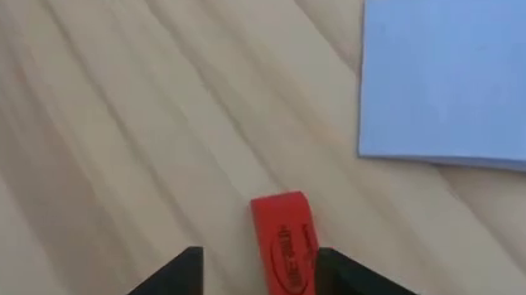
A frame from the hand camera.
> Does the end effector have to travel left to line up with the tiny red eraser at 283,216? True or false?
false
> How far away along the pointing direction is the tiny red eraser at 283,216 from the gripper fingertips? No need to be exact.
It's 4 centimeters.
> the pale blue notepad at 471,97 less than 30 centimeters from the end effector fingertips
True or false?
true
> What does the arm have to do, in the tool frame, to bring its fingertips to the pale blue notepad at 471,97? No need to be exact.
You'd move 9 centimeters to the right, 3 centimeters up and 8 centimeters forward.
